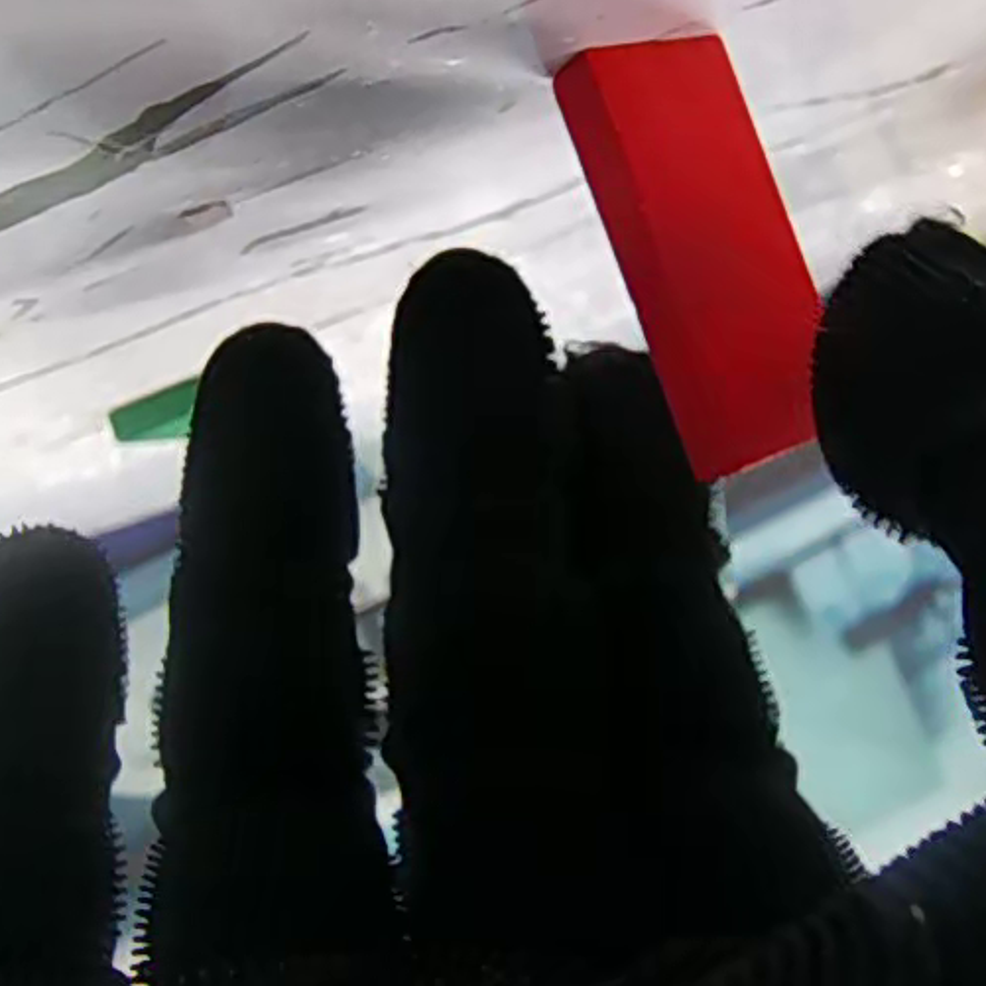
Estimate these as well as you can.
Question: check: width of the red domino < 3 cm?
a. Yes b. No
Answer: a

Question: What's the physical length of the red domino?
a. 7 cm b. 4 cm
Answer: b

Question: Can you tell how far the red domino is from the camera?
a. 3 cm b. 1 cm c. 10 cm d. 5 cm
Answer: c

